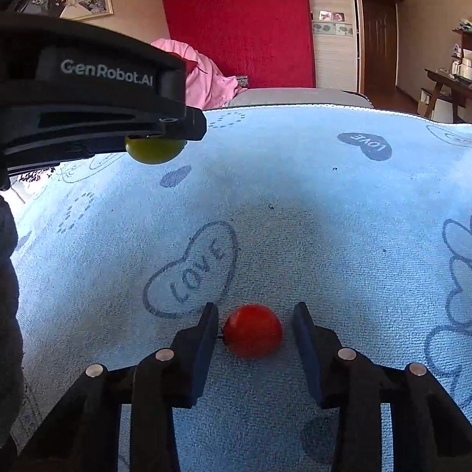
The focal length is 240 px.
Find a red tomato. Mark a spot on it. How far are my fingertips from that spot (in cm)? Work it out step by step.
Where the fingertips would meet: pixel (255, 315), depth ≈ 12.9 cm
Red tomato: pixel (253, 331), depth ≈ 10.6 cm
Ahead = object depth - fingertip depth = 10.6 - 12.9 = -2.3 cm
Right of the fingertips ≈ -0.1 cm
Down from the fingertips ≈ 0.1 cm
Total distance = sqrt(ahead^2 + right^2 + down^2) = sqrt((-2.3)^2 + (-0.1)^2 + 0.1^2) = 2.3 cm
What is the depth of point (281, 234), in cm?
16.6
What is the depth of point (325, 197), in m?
0.18
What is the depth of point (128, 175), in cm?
25.1
